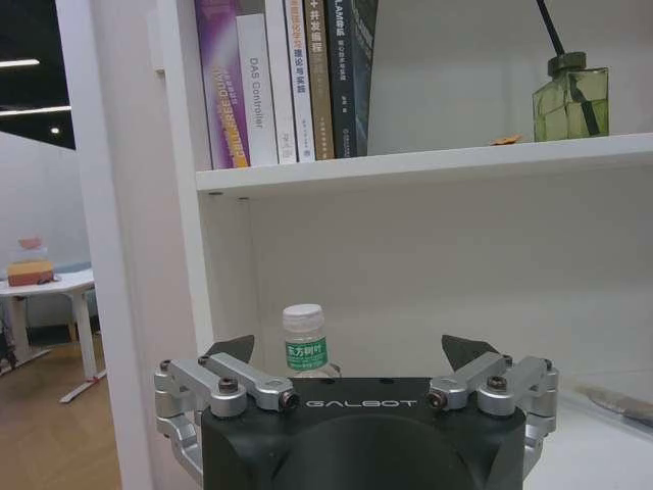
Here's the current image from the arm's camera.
Prompt: Find the distance between pixel <131, 39> and the camera.
A. 90 cm
B. 61 cm
C. 42 cm
D. 132 cm
Response: B.

Prompt: Find the distance between pixel <101, 444> and the camera.
A. 194 cm
B. 388 cm
Response: A.

Prompt: Find the distance between pixel <368, 238> and the camera.
A. 63 cm
B. 124 cm
C. 244 cm
Response: A.

Prompt: Does pixel <46, 228> or pixel <223, 33> sit farther from the camera?
A. pixel <46, 228>
B. pixel <223, 33>
Response: A.

Prompt: How far is it from pixel <368, 238> over to pixel <46, 228>?
A. 455 cm
B. 289 cm
C. 183 cm
D. 117 cm
Response: A.

Prompt: i need the depth for pixel <136, 135>
A. 26 cm
B. 63 cm
C. 40 cm
D. 97 cm
Response: B.

Prompt: How far is pixel <108, 20> from where the picture was taken?
A. 61 cm
B. 294 cm
C. 134 cm
D. 645 cm
Response: A.

Prompt: Give me the direct distance from pixel <136, 135> to pixel <101, 444>.
A. 280 cm
B. 190 cm
Response: B.

